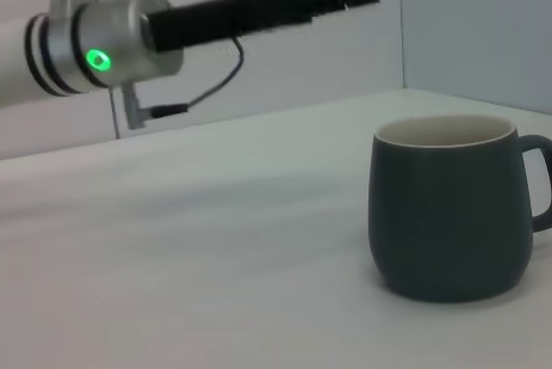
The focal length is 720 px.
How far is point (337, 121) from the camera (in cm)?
88.3
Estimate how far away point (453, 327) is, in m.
0.368
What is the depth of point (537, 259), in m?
0.442
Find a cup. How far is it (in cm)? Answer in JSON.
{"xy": [457, 209], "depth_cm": 38.3}
